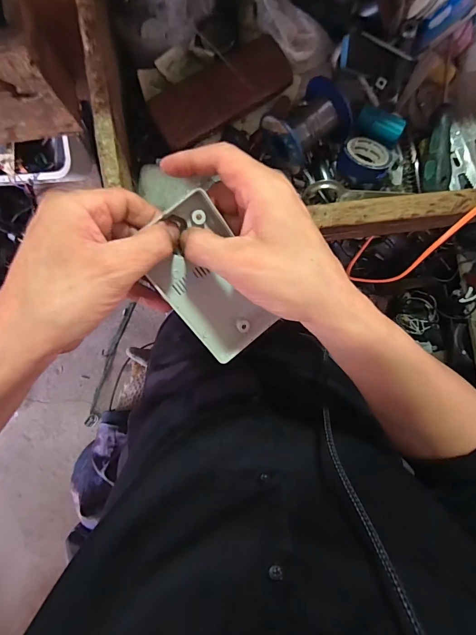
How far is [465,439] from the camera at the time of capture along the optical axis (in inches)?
10.76

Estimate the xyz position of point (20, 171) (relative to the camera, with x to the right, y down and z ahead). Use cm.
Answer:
(-41.8, -28.0, 67.9)

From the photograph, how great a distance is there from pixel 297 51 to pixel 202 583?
1.464 feet

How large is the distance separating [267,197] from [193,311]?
0.101 m

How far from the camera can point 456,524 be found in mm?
254

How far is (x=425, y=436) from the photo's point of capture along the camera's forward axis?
281 millimetres

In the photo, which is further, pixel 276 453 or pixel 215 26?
pixel 215 26

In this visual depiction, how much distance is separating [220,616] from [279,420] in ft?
0.557

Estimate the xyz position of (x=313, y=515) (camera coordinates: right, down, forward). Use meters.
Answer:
(0.054, 0.142, 0.254)

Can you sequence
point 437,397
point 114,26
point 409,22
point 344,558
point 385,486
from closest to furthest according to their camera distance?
1. point 344,558
2. point 437,397
3. point 385,486
4. point 114,26
5. point 409,22

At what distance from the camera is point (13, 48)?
0.259 metres

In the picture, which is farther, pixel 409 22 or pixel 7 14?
pixel 409 22

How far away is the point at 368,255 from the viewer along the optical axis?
3.104ft

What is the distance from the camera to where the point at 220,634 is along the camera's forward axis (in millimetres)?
186

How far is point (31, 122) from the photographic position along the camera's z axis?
0.354 meters

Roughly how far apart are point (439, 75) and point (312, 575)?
0.473 metres

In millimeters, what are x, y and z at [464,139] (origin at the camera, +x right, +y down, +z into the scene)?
(249, -196, 389)

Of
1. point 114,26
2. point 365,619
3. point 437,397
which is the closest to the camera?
point 365,619

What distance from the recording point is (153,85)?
345 millimetres

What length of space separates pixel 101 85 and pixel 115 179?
2.80 inches

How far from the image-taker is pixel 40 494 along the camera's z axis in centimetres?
97.7

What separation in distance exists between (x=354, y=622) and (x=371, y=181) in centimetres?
36.4

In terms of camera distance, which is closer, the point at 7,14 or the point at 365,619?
the point at 365,619
